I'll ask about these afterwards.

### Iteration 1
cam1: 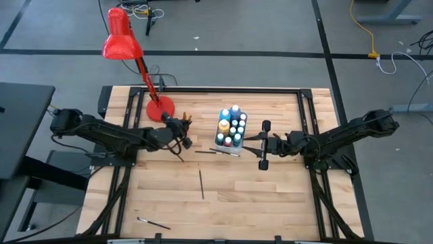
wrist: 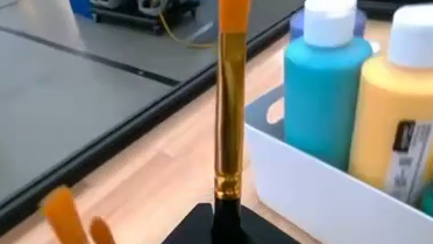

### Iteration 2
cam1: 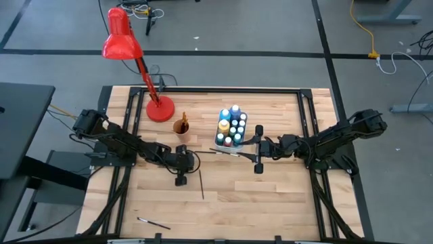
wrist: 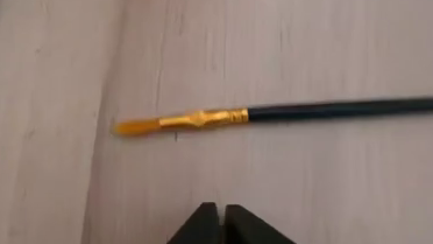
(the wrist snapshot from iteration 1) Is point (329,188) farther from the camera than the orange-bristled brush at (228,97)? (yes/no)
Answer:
yes
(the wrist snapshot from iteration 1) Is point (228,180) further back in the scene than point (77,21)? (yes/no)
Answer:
no
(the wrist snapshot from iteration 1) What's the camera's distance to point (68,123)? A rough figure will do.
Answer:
roughly 82 inches
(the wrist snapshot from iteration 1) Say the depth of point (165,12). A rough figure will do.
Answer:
roughly 118 inches
